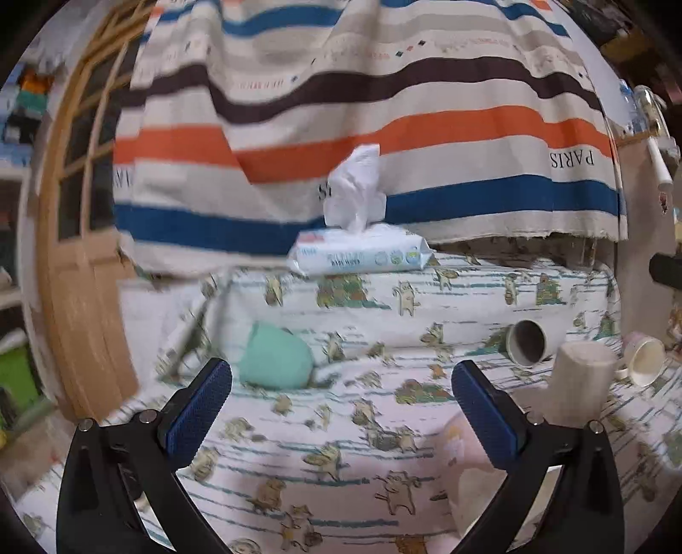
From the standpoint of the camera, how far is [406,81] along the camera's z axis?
381 mm

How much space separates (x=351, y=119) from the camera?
1.329 ft

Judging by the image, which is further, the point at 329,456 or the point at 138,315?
the point at 138,315

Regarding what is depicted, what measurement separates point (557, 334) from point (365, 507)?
0.409 meters

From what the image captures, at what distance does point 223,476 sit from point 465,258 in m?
0.533

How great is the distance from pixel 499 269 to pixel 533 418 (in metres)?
0.428

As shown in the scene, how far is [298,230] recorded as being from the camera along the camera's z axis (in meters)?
0.457

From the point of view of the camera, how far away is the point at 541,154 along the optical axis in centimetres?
33.6

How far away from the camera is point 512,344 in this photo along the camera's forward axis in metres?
0.383

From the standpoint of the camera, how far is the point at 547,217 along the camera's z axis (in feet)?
1.172

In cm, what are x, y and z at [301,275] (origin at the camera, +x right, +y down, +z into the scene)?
(-5.6, -1.4, 38.5)

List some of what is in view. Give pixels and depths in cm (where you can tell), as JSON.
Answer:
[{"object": "small pink-and-white cup", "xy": [644, 360]}, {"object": "green cup", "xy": [277, 362], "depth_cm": 33.6}]

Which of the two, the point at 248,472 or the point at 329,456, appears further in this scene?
the point at 329,456

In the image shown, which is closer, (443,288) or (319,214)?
(443,288)

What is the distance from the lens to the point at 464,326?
39.3cm

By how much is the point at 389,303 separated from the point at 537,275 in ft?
0.989

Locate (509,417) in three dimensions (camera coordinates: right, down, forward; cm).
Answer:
(5.5, 4.3, 6.3)

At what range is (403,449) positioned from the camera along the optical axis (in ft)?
0.717
